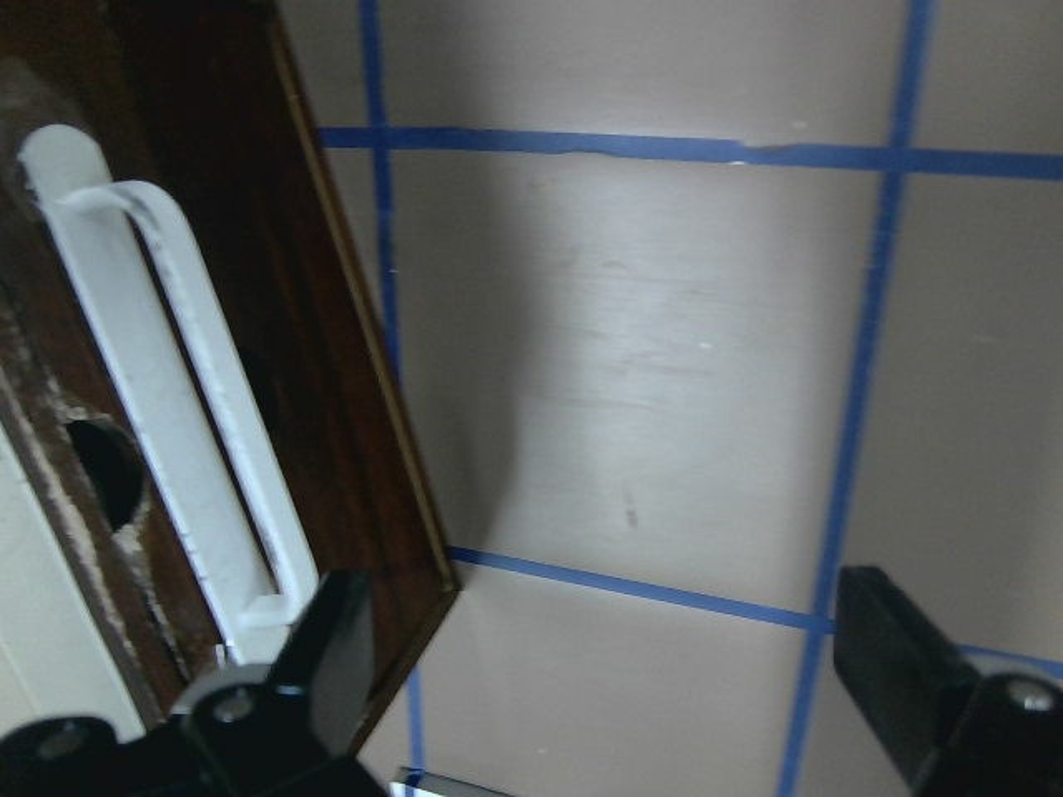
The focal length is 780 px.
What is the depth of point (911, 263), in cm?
33.8
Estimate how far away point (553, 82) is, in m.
0.352
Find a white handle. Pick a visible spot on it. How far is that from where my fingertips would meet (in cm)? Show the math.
Where the fingertips would meet: pixel (600, 584), depth ≈ 15.9 cm
White handle: pixel (87, 208), depth ≈ 24.6 cm
Forward = object depth − fingertip depth = 24.6 − 15.9 = 8.7 cm
Right of the fingertips ≈ -15.7 cm
Down from the fingertips ≈ -9.8 cm
Distance = √(forward² + right² + down²) = √(8.7² + (-15.7)² + (-9.8)²) = 20.5 cm
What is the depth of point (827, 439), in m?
0.377
